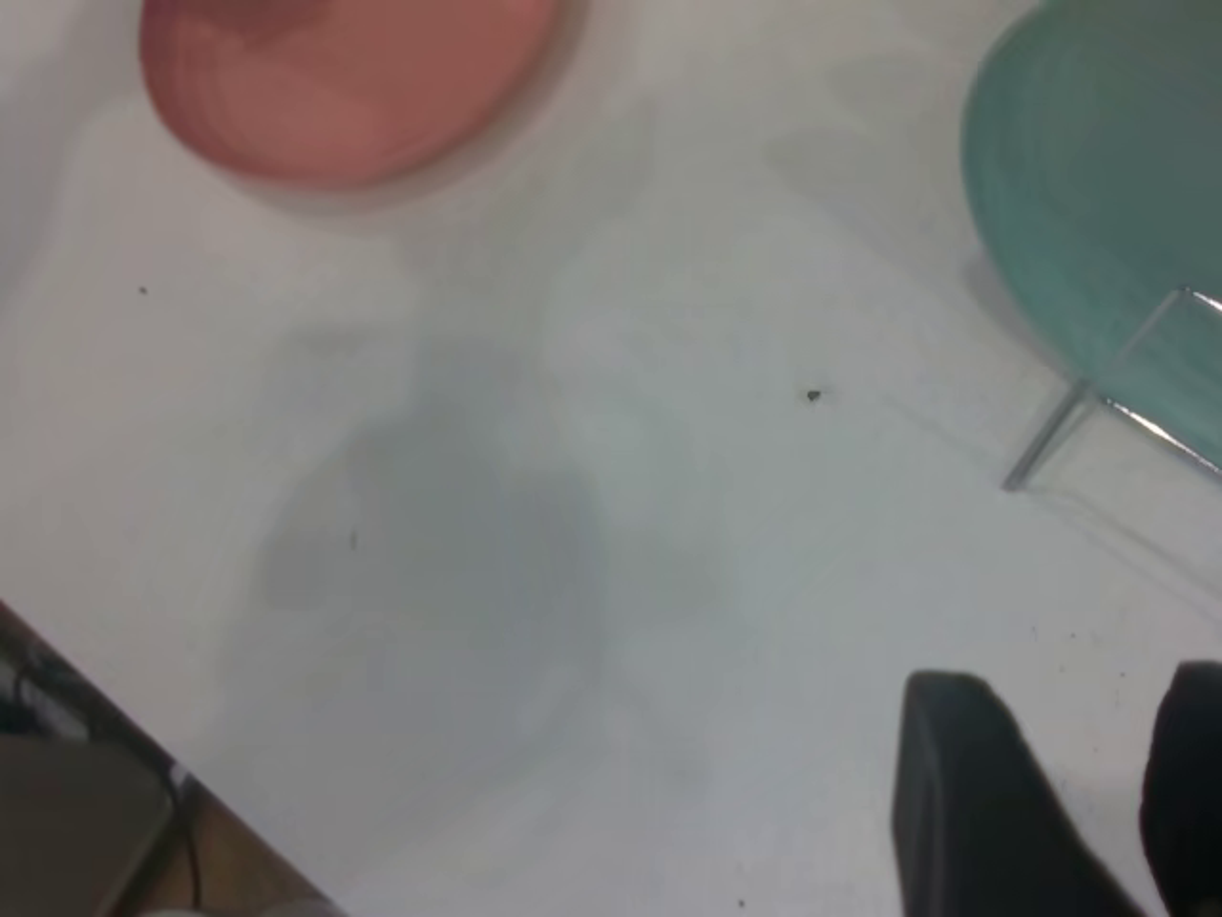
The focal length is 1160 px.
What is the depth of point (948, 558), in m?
0.391
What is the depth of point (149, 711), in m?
0.449
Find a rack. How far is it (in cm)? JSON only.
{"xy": [1127, 384], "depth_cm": 38.0}
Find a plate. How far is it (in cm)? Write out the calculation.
Location: (344, 79)
Edge pixels: (149, 95), (514, 95)
Size in the image = 514 - 149 = 365 px
Real size: about 16.5 cm
Depth = focal length * real size / size in the image = 1160 * 16.5 / 365 = 52.4 cm
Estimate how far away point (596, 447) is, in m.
0.435
